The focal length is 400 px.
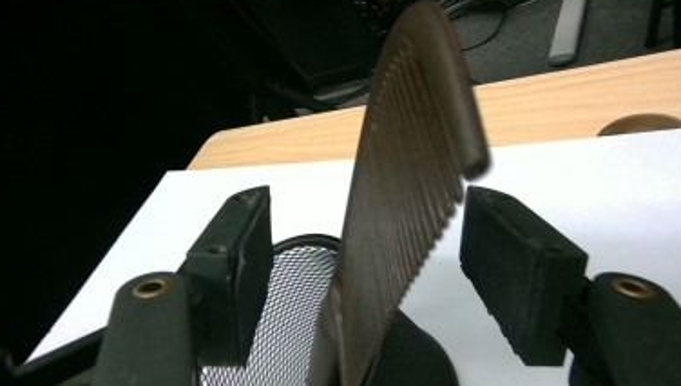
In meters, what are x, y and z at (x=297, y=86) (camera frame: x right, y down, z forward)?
(-0.173, -0.432, 1.588)

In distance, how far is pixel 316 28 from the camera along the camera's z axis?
1.517 metres

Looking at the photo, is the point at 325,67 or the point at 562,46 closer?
the point at 562,46

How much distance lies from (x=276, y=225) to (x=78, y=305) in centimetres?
29.0

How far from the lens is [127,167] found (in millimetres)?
1206

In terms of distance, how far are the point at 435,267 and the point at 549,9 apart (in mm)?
1470

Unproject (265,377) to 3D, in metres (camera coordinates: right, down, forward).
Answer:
(-0.037, 0.090, 0.192)

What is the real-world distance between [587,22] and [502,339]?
1.384 metres

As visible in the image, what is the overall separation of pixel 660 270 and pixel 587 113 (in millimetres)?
139

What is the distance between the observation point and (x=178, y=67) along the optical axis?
1359mm

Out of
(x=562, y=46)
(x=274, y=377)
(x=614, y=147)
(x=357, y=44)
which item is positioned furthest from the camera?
(x=357, y=44)

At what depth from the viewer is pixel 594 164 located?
9.13 inches

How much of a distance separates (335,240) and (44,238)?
116.3cm

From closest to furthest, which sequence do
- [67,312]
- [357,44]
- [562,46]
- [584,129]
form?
[584,129] → [67,312] → [562,46] → [357,44]

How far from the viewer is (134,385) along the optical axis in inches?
1.80

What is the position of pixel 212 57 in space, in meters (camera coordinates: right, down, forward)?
(-0.455, -0.484, 1.390)

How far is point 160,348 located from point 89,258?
4.180 feet

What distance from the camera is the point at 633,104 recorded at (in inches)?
10.54

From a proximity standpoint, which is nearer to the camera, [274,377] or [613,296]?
[613,296]

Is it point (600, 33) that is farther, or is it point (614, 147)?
point (600, 33)

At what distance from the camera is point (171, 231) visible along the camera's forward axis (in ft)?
1.489

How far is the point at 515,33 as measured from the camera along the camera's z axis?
1.386 m

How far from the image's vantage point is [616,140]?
233mm
